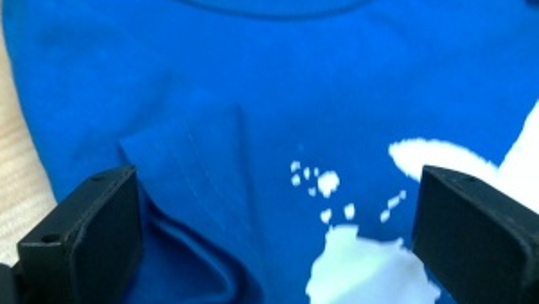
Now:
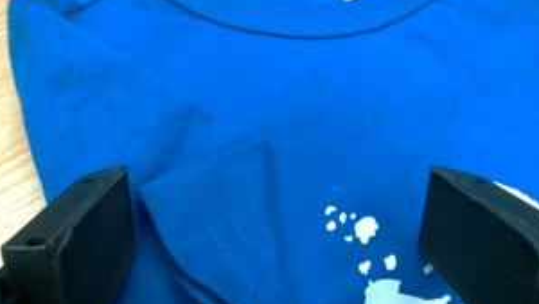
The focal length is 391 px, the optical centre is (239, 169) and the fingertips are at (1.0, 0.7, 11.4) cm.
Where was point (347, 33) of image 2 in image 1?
[314, 13]
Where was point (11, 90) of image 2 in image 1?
[6, 72]
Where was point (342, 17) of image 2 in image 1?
out of view
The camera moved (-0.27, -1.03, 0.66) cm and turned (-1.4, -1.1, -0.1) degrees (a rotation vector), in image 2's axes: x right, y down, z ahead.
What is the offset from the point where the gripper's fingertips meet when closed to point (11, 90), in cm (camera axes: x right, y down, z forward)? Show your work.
Match in image 1: (6, 72)
Lens distortion: small
Corrected for the turn = (6, 72) rotated by (1.4, 1.1, 0.1) degrees = (15, 63)
Parallax in y = 63 − 90 = -27 px
Pixels from centre = 63 − 169 = -106 px
Depth = (focal length × move down − pixels from centre × move ahead) / parallax = (391 × (-1.03) − (-106) × 0.66) / (-27) = (-402.73 − (-69.96)) / (-27) = -332.77 / (-27) = 12.3 cm
Right of the camera = (x − centre x) × depth / focal length = (11 − 239) × 12.3 / 391 = -7.2 cm
Down from the camera = (y − centre y) × depth / focal length = (90 − 169) × 12.3 / 391 = -2.5 cm
Offset = (right, down, depth) − fingertips = (-7.2, -2.5, 12.3) − (1.0, 0.7, 11.4) = (-8.2, -3.2, 0.9) cm
If I closed now, would that point be between the fingertips? no
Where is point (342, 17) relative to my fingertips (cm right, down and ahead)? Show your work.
Match in image 1: out of view, so can't triangulate
Depth ≈ 13.7 cm
Right of the camera = (x − centre x) × depth / focal length = (342 − 239) × 13.7 / 391 = 3.6 cm
Down from the camera = (y − centre y) × depth / focal length = (17 − 169) × 13.7 / 391 = -5.3 cm
Offset = (right, down, depth) − fingertips = (3.6, -5.3, 13.7) − (1.0, 0.7, 11.4) = (2.6, -6.0, 2.3) cm
If I closed now, would that point be between the fingertips? no
